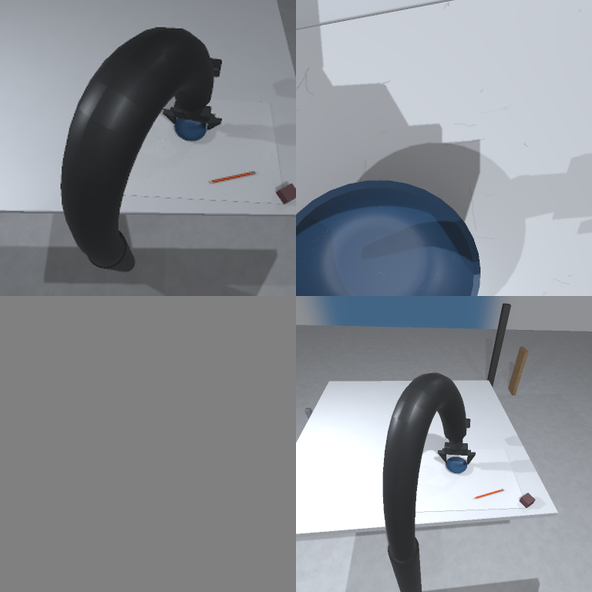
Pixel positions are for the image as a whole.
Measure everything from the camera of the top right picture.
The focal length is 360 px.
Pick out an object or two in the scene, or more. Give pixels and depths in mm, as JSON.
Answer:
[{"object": "bowl", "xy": [375, 276], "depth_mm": 160}]

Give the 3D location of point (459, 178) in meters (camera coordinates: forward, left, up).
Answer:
(0.166, -0.007, -0.014)

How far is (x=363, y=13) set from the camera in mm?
152

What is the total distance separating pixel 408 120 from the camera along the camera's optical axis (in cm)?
15.8

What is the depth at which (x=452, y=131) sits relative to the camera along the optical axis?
16.3 cm

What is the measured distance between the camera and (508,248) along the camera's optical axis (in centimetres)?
17.6

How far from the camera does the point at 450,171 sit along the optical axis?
16.5cm

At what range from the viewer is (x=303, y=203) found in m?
0.153

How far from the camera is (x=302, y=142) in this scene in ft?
0.494

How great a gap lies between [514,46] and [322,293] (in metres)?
0.139

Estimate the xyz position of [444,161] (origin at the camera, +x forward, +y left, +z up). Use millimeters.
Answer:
(164, 0, -6)

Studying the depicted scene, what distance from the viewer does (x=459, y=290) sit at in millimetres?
156
